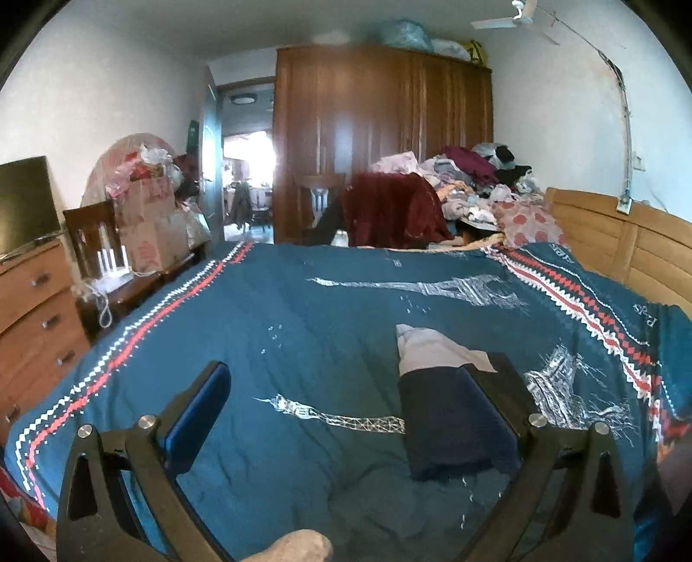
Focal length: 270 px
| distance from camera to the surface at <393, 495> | 27 cm |
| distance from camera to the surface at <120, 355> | 45 cm |
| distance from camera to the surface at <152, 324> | 58 cm |
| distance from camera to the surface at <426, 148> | 188 cm |
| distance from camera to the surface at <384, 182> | 152 cm |
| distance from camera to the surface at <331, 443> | 35 cm |
